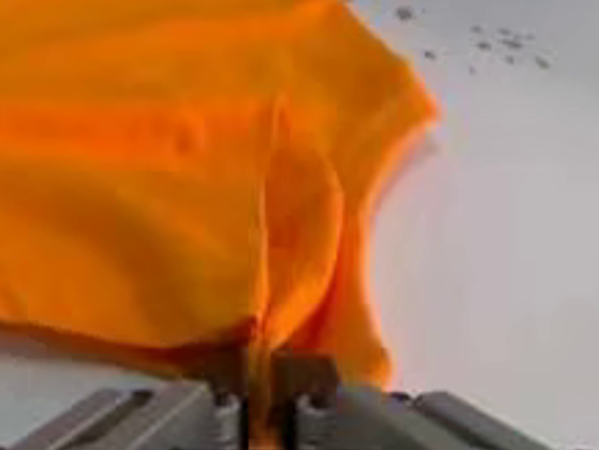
How much depth separates the spot at (426,202) from the spot at (280,26)? Use inches. Digits only.
=> 2.2
Would you say the spot at (120,255) is behind the spot at (550,111), depth-wise, from the camera's view? Yes or no?
=> no
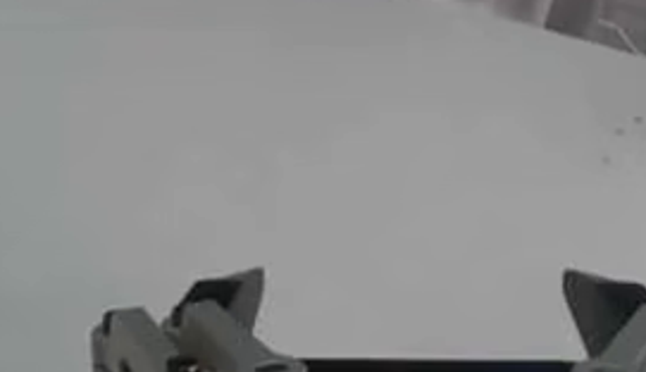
How much depth separates the spot at (489,87) from the spot at (573,10)? Use inches. Digits only.
=> 50.2
Would you say the spot at (520,110) is behind the spot at (96,287), depth-wise, from the camera's view? Yes or no?
=> yes
